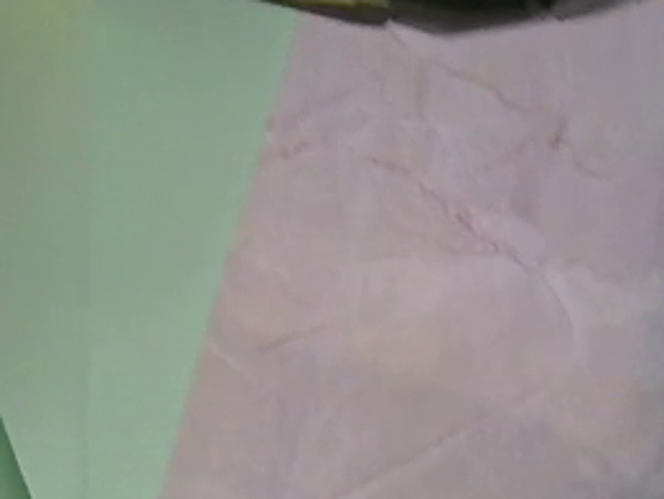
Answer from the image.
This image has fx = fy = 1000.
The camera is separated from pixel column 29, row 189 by 139 millimetres.
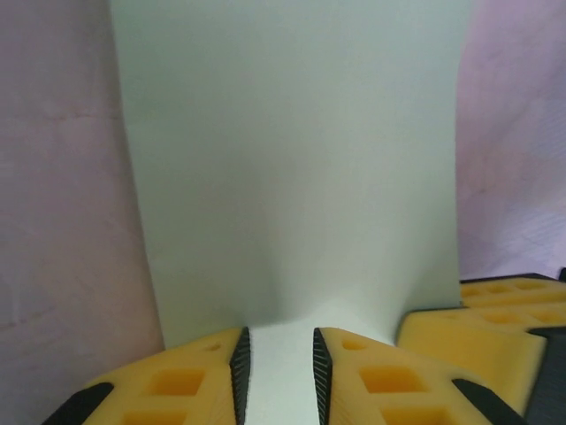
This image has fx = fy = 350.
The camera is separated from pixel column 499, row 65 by 125 millimetres.
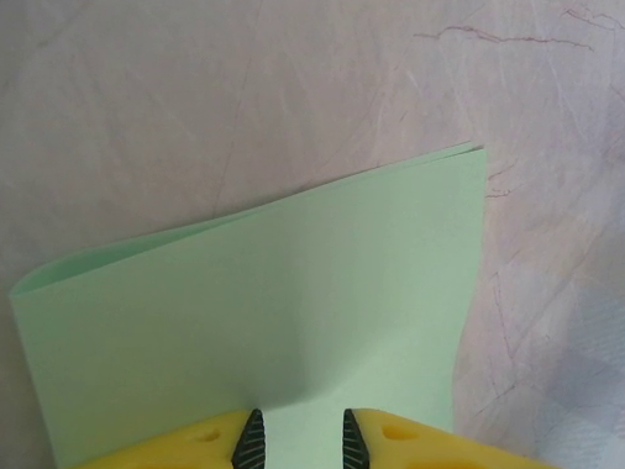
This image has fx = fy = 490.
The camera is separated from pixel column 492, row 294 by 139 millimetres.
